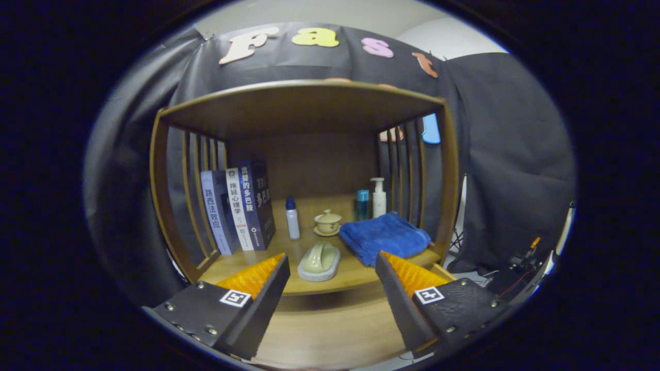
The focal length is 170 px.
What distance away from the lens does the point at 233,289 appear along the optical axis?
0.241 ft

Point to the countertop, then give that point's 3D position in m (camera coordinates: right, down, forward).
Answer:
(289,248), at (-0.116, 0.168, 0.414)

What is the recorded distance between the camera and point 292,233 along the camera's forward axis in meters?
0.47

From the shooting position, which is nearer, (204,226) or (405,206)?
(204,226)

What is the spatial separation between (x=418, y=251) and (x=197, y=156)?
1.821ft

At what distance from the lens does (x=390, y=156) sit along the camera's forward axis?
497 mm

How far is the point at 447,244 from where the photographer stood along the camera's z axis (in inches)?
11.12

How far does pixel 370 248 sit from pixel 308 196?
12.65 inches

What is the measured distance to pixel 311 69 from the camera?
0.48 m

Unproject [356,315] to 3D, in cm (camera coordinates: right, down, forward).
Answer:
(5.0, 31.1, 27.5)

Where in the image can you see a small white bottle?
(292, 219)

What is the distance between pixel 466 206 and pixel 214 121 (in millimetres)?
1320

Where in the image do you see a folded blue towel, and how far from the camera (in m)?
(384, 236), 0.349 m

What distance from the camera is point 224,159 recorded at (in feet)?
1.50

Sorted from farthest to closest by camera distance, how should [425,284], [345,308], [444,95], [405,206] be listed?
[444,95] > [405,206] > [345,308] > [425,284]

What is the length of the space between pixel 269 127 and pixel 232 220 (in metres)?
0.31

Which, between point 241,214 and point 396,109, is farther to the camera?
point 241,214

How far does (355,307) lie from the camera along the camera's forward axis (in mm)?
302

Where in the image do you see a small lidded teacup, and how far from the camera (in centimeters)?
(328, 222), 45.7 centimeters

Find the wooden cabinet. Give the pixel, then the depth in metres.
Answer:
(304, 110), 0.312 metres

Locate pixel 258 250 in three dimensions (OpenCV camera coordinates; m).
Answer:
(-0.200, 0.176, 0.392)

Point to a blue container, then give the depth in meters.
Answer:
[362,204], 0.521 meters

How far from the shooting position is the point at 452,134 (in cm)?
24.7
